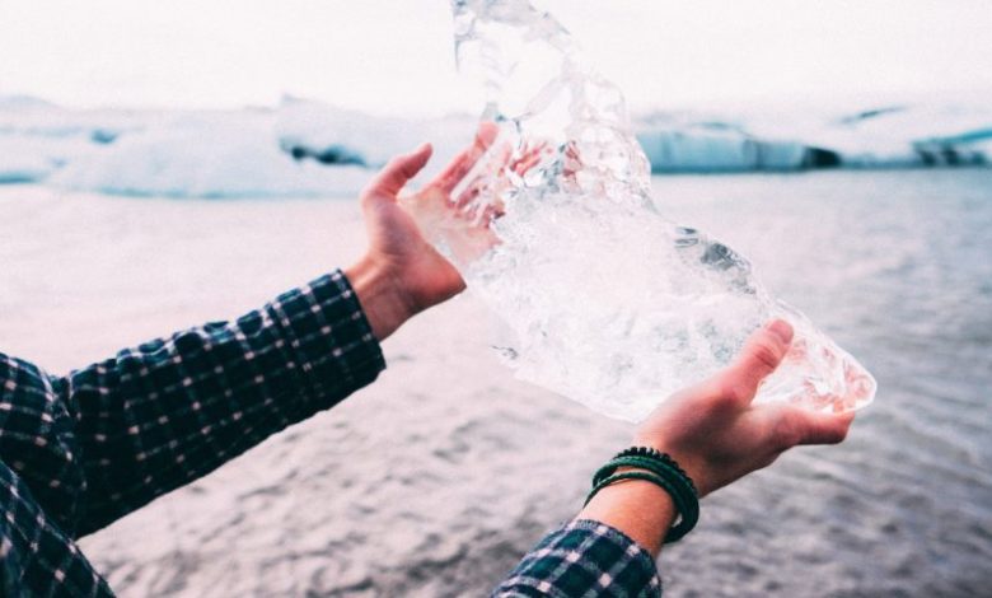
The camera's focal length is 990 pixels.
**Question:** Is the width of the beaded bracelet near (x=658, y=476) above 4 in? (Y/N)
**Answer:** N

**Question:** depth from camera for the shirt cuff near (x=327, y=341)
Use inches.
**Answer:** 33 in

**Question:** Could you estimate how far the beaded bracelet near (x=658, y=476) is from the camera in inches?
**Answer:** 26 in

